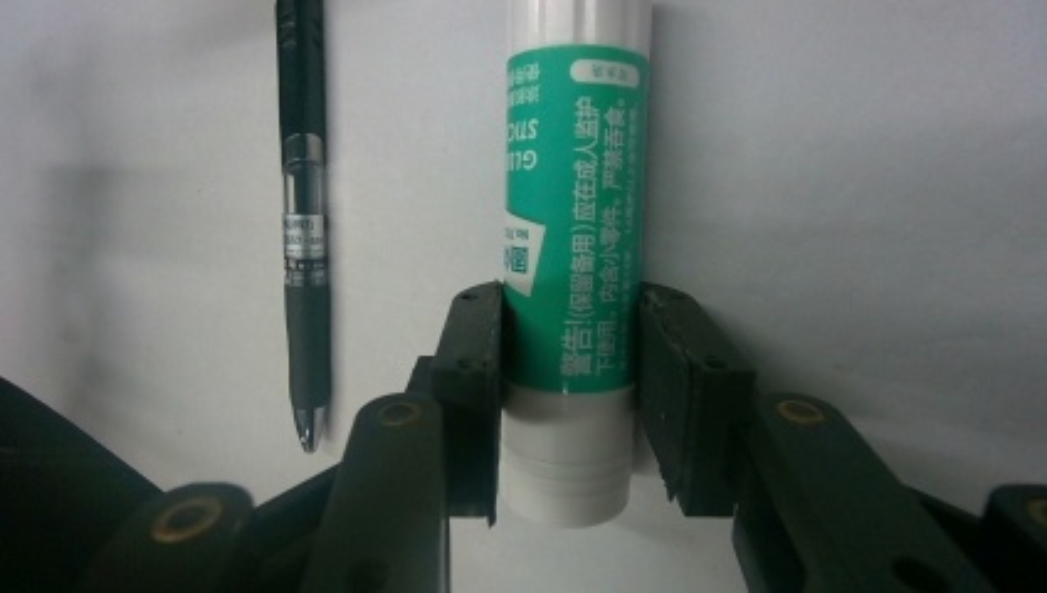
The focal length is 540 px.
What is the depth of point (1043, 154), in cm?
7.2
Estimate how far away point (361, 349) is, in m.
0.159
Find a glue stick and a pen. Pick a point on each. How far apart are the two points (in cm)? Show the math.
Glue stick: pixel (579, 40), depth ≈ 7.5 cm
Pen: pixel (302, 312), depth ≈ 15.9 cm
Difference across the image ≈ 8.4 cm
Depth difference = 15.9 - 7.5 = 8.4 cm
Straight-line distance = √(difference across the image² + depth difference²) = √(8.4² + 8.4²) = 11.9 cm
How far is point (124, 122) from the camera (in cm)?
23.1
